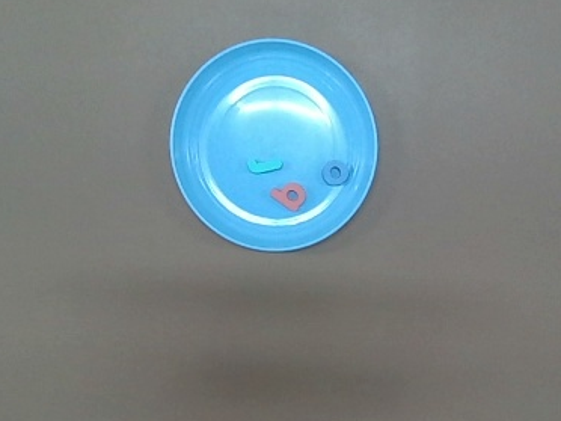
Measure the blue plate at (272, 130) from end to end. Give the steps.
True span ≈ 19.8 cm
Endpoints: (273, 39), (273, 251)
Span in pixels = 251 − 39 = 212 px
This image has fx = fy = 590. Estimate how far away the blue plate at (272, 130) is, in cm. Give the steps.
Depth = focal length × true span ÷ span in pixels = 590 × 19.8 ÷ 212 = 55.1 cm
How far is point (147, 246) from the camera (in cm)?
60.0
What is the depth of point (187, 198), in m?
0.56
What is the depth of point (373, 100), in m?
0.57
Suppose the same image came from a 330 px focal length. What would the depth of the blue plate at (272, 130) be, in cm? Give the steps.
Depth = focal length × true span ÷ span in pixels = 330 × 19.8 ÷ 212 = 30.8 cm
